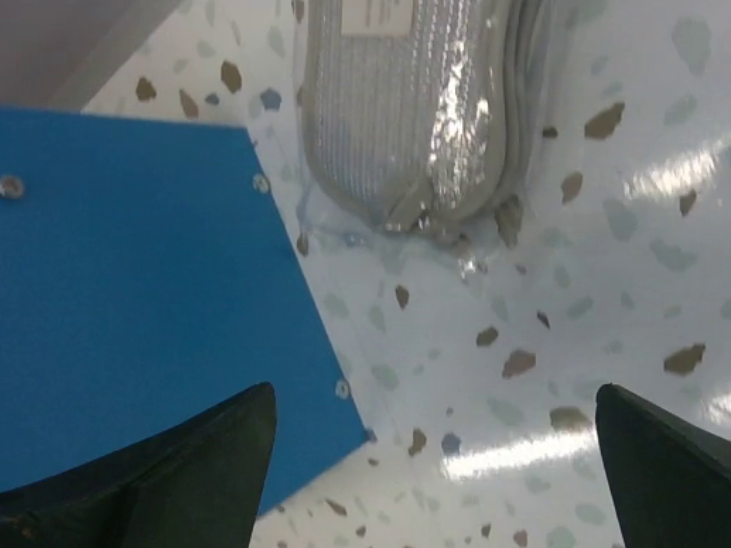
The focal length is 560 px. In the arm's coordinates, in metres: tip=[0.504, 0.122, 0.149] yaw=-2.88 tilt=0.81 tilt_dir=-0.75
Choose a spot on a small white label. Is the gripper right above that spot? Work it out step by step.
Small white label: pixel (376, 9)
Where the gripper would land: (571, 319)
Gap right in the image ≈ -0.059 m
Gap up in the image ≈ 0.123 m
Image right, in the arm's axes = (cos(yaw), sin(yaw)) = (cos(-2.88), sin(-2.88)) = (-0.966, -0.259)
Image up, in the arm's axes = (-sin(yaw), cos(yaw)) = (0.259, -0.966)
Move = gap right · image right + gap up · image up = -0.059 · (-0.966, -0.259) + 0.123 · (0.259, -0.966) = (0.089, -0.104) m
Goal = tip + move = (0.504, 0.122) + (0.089, -0.104) = (0.593, 0.018) m
Length of the move = √(0.089² + (-0.104)²) = 0.137 m
Lined up (within 0.02 m)? 0.137 ≥ 0.02, so no
